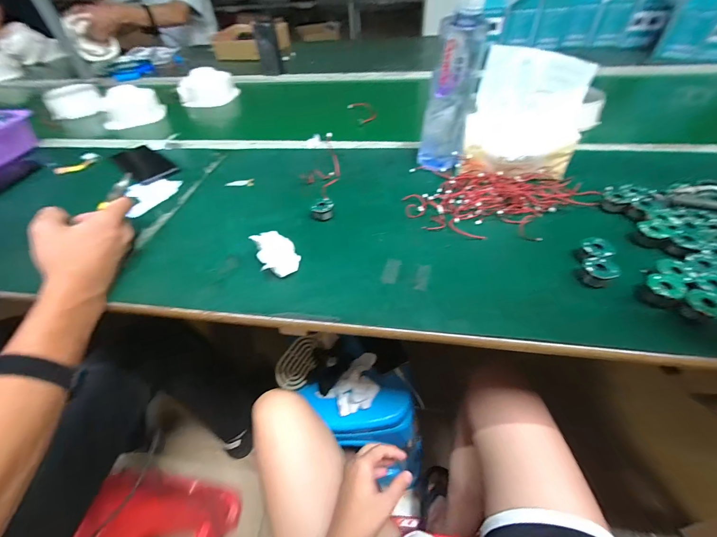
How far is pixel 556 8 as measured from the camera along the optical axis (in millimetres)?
942

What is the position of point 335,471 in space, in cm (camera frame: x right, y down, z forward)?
(-3.0, 26.2, 39.7)

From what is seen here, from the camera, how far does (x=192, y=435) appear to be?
35.07 inches

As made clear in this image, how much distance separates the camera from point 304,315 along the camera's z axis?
1.130ft

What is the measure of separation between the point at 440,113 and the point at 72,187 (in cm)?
72.1

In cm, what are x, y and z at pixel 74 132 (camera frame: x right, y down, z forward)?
(-76.2, -36.6, 82.8)

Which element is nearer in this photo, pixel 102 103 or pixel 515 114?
pixel 515 114

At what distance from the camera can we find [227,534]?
0.803 m

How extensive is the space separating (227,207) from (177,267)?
0.444 ft

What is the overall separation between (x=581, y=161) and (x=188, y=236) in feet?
2.561

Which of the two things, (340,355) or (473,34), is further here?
(340,355)

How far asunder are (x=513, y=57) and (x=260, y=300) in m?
0.484

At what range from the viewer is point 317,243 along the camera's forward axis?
16.57 inches

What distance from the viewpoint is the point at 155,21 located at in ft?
4.328

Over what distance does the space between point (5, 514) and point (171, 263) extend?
0.264 meters

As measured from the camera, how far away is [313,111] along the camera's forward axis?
1.036 metres

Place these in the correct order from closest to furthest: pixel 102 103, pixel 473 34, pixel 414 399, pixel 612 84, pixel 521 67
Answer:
pixel 473 34, pixel 521 67, pixel 414 399, pixel 102 103, pixel 612 84

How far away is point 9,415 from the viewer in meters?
0.246

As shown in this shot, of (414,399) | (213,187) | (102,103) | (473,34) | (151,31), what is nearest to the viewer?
(473,34)

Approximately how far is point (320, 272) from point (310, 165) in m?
0.268

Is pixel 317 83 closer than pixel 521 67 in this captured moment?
No

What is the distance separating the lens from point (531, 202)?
1.480 feet

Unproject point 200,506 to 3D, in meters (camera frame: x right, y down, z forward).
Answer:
(-0.376, 0.569, 0.735)
